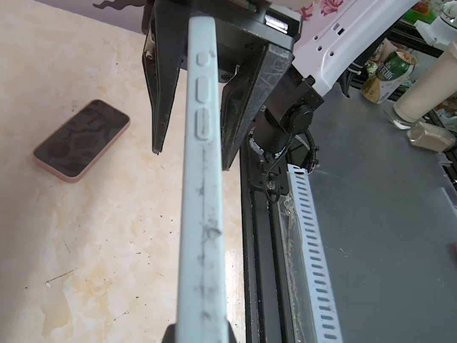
**Question:** would the pink-cased phone near (x=82, y=140) travel farther from the camera or closer to it on its way to the phone case near (x=202, y=200)?
**Answer:** Closer

**Question:** Identify the direction, left or right, in which the pink-cased phone near (x=82, y=140) must move to be horizontally centred in the picture.
**Answer:** Right

**Question:** Is the pink-cased phone near (x=82, y=140) too wide for the jaws at an opening of 5cm? True or false?
**Answer:** True

**Question:** The pink-cased phone near (x=82, y=140) stays put; if you carried the phone case near (x=202, y=200) there, would you move it right or left across the image?
**Answer:** Left

**Question:** If the pink-cased phone near (x=82, y=140) were slid to the phone case near (x=202, y=200), which way would it move in the image, down or up?
**Answer:** Down

